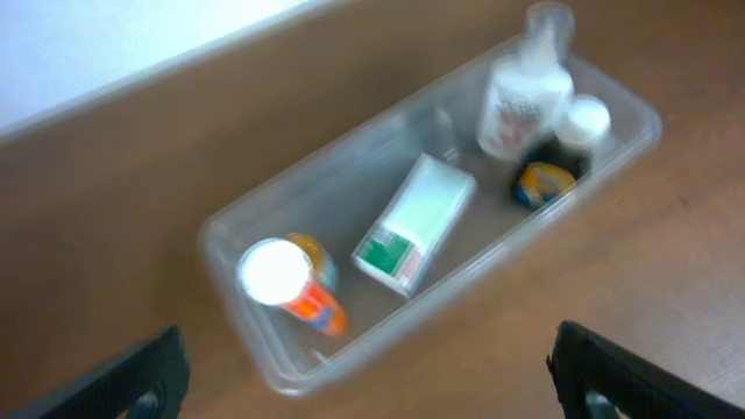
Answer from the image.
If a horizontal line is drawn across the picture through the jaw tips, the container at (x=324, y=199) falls above it.
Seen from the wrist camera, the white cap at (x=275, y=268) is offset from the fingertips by 2.0 inches to the left.
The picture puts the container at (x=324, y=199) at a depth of 15.1 inches.
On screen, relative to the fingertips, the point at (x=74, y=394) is lower.
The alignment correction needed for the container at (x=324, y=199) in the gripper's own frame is 2.0 inches to the left and 3.4 inches down.
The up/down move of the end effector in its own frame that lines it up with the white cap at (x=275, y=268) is 1.7 inches down.
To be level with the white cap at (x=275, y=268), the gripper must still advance 3.8 inches.
